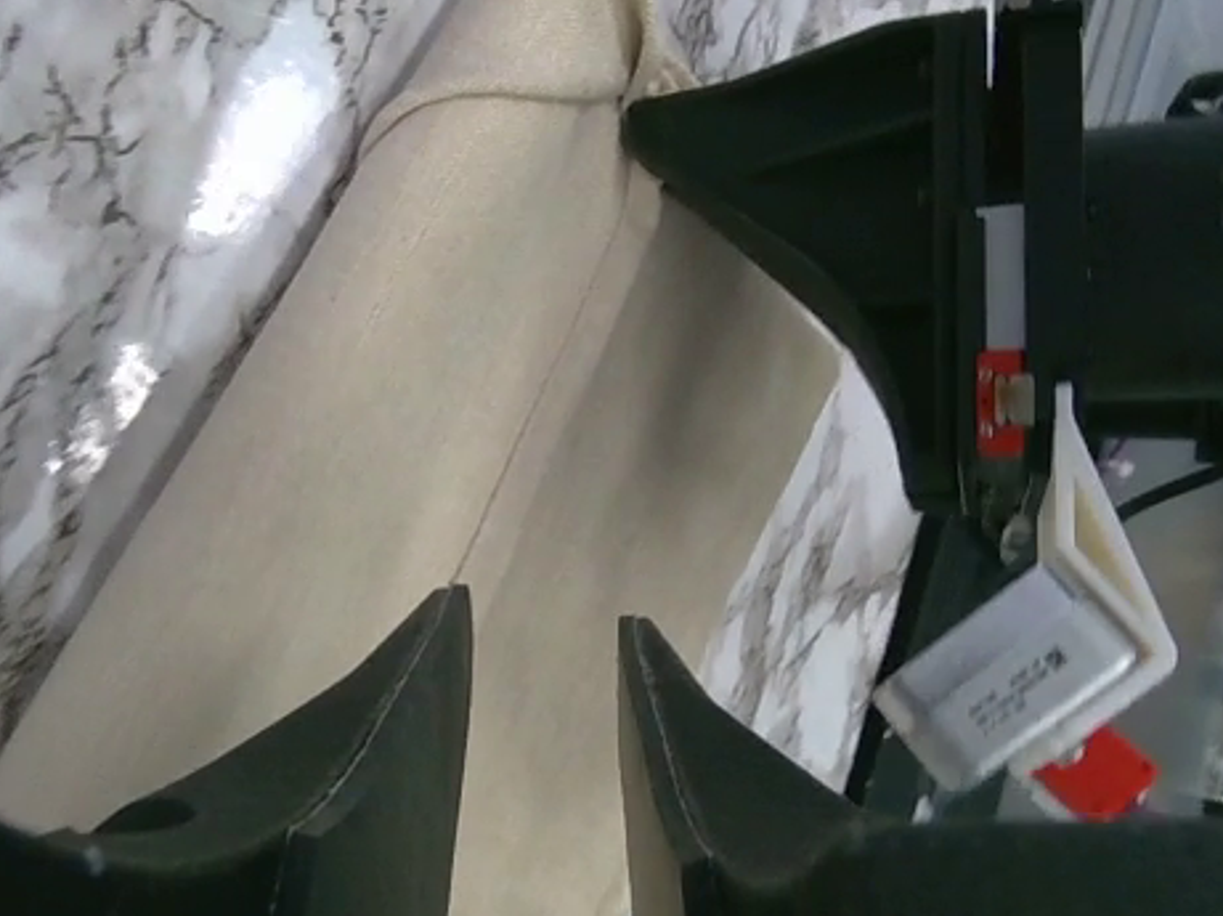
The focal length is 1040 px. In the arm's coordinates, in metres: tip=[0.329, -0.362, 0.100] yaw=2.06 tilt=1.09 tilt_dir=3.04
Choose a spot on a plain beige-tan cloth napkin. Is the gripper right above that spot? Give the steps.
Plain beige-tan cloth napkin: at (521, 386)
Going straight down, the gripper lands at: (290, 595)
Error right in the image ≈ 0.061 m
Error up in the image ≈ 0.042 m
Image right, in the arm's axes = (cos(yaw), sin(yaw)) = (cos(2.06), sin(2.06)) = (-0.470, 0.883)
Image up, in the arm's axes = (-sin(yaw), cos(yaw)) = (-0.883, -0.470)
Move = error right · image right + error up · image up = 0.061 · (-0.470, 0.883) + 0.042 · (-0.883, -0.470) = (-0.066, 0.034) m
Goal = tip + move = (0.329, -0.362) + (-0.066, 0.034) = (0.263, -0.328) m
Distance to move = √((-0.066)² + 0.034²) = 0.074 m
Lined up (within 0.02 m)? 0.074 ≥ 0.02, so no
